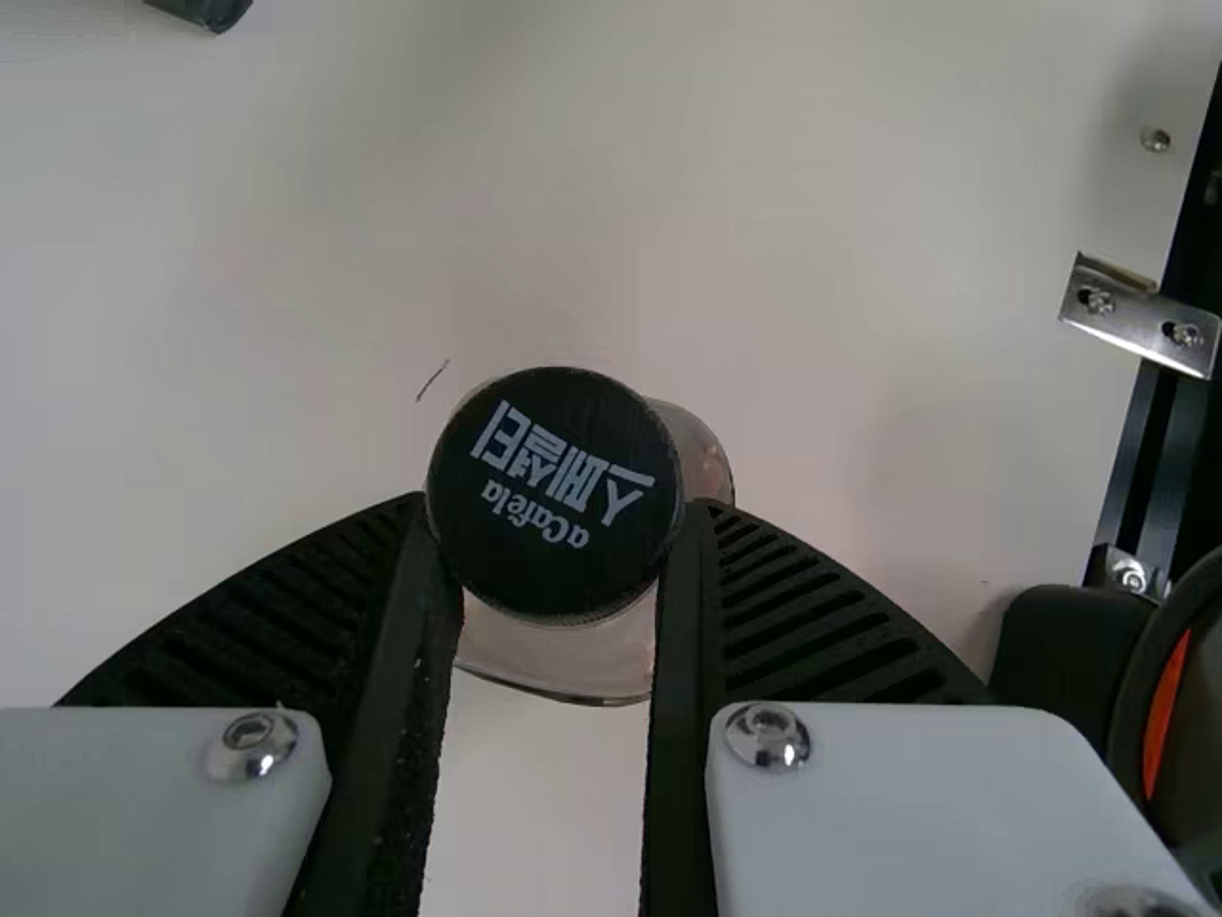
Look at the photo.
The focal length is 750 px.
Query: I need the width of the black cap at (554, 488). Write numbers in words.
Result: Four centimetres
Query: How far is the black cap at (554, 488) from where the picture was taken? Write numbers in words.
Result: Eleven centimetres
